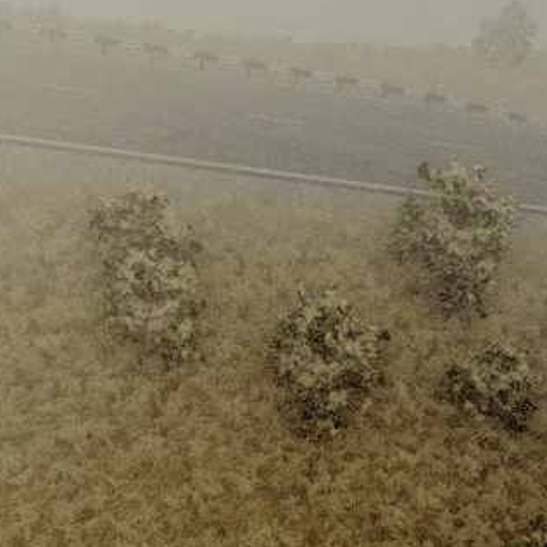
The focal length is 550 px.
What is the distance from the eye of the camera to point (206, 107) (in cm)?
2160

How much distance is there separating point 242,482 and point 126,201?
7.22 meters

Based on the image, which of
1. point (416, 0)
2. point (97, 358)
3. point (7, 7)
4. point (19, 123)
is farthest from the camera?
point (416, 0)

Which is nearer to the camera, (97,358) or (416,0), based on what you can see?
(97,358)

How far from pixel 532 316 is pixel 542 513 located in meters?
5.54

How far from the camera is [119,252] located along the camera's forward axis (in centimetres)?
1325

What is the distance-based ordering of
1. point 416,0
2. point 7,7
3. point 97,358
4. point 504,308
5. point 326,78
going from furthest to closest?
point 416,0, point 7,7, point 326,78, point 504,308, point 97,358

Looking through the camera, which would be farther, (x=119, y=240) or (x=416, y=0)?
(x=416, y=0)

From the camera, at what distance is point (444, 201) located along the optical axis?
1386cm

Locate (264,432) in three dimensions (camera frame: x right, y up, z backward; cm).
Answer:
(-12, -340, -1177)

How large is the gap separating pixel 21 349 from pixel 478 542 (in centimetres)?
1027

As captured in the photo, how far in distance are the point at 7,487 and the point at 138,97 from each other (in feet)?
49.9

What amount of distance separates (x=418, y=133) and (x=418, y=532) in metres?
16.3

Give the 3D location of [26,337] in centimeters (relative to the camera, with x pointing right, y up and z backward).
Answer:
(-537, -144, -1290)

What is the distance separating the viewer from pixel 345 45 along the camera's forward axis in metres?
28.8

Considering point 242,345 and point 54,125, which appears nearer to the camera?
point 242,345

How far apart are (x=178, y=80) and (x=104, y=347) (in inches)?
547

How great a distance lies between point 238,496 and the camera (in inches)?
420

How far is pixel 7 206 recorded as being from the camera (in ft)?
53.8

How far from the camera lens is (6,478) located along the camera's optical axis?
34.6 feet

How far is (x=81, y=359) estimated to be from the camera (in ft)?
42.0

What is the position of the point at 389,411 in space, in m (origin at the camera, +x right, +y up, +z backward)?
(2.58, -3.03, -11.78)

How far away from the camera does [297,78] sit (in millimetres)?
25555
